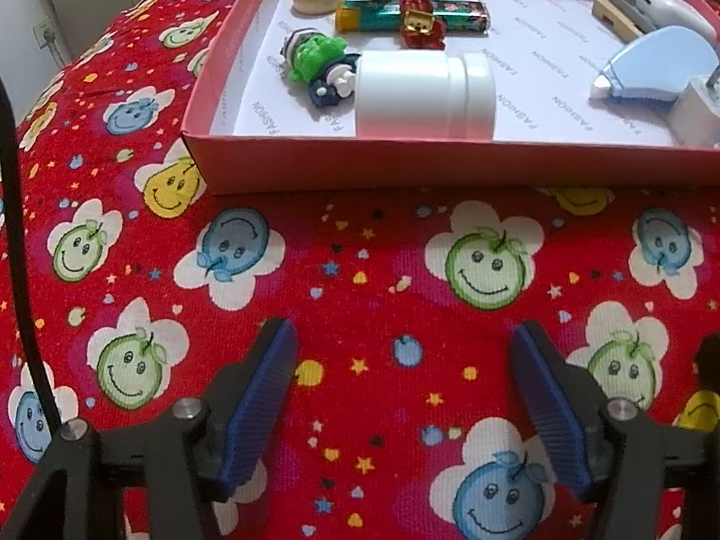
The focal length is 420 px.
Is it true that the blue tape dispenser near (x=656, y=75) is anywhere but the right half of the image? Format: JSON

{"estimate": "no"}

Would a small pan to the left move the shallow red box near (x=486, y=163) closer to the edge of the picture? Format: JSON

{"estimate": "yes"}

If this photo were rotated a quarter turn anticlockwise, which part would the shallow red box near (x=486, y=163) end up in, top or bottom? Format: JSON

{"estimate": "top"}

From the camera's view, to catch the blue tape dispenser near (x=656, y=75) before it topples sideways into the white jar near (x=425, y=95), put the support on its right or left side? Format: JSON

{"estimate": "left"}

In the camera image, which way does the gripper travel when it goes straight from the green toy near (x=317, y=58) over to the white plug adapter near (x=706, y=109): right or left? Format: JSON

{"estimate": "right"}

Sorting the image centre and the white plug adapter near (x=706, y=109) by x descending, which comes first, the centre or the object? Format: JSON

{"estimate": "the object"}

